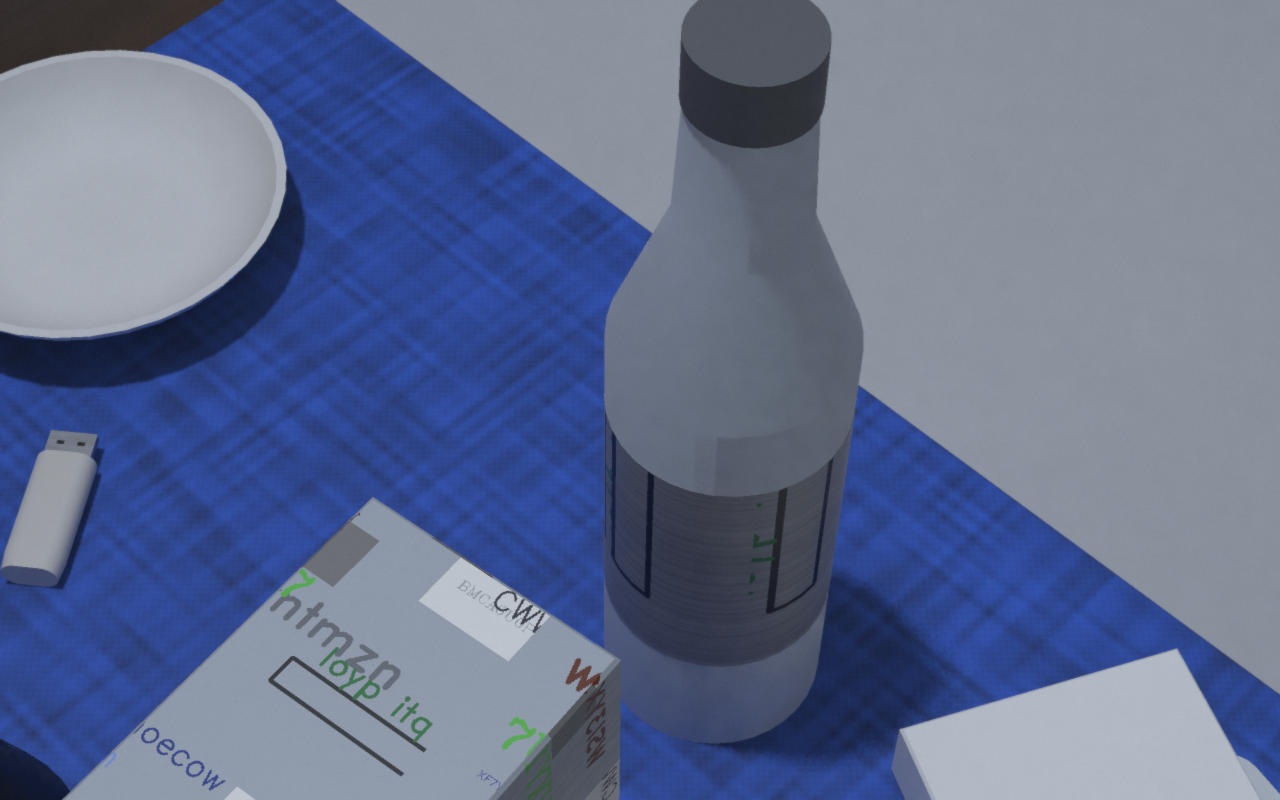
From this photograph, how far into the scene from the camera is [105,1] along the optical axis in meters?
0.79

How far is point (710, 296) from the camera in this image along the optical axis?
0.48 meters

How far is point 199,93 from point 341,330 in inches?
3.96

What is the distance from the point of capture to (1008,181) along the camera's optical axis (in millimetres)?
1926

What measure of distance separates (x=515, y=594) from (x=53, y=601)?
28.8cm

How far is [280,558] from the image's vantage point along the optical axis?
0.65 m

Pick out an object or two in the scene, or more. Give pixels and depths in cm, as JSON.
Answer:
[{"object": "plug", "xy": [51, 510], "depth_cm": 64.3}]

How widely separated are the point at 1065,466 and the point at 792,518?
124.1cm

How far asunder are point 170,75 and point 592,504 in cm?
21.1

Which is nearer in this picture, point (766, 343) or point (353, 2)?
point (766, 343)

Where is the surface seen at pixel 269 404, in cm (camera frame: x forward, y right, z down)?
(68.1, -11.2, 0.1)

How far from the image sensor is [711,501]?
0.52 metres

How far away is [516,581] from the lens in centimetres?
64.2

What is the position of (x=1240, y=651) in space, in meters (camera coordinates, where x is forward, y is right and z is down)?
(1.638, 0.437, 0.183)

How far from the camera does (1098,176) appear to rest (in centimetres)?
193.1

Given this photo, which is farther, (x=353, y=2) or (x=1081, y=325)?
(x=353, y=2)

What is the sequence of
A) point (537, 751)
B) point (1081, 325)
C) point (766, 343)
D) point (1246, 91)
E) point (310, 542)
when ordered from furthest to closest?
point (1246, 91) > point (1081, 325) > point (310, 542) > point (766, 343) > point (537, 751)

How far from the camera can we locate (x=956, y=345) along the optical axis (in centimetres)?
181.3
